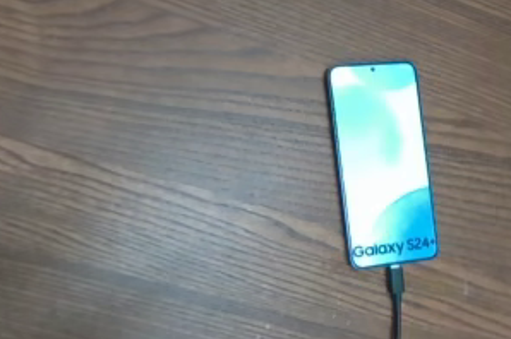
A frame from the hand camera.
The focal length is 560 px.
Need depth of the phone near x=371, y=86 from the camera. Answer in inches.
~16.9 inches.
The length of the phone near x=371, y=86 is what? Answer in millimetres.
~155 millimetres.
